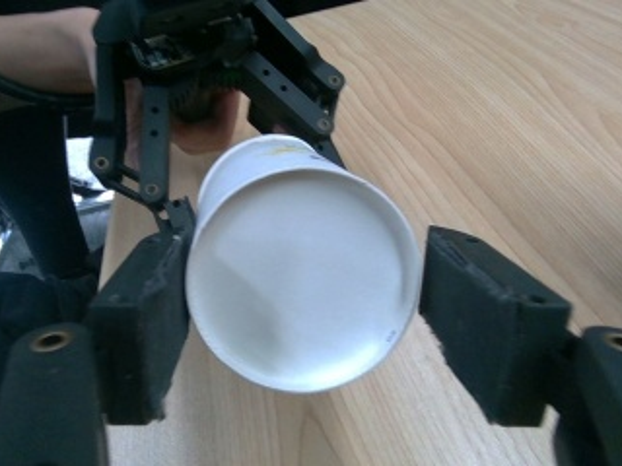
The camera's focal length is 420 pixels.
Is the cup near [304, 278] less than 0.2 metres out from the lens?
Yes.
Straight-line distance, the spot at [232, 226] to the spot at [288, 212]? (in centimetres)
1.2 centimetres.
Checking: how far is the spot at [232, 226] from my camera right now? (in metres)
0.088 metres.
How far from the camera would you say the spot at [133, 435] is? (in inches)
6.8 inches.
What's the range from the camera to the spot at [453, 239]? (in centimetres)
9.7 centimetres.
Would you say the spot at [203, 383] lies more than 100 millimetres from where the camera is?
Yes.
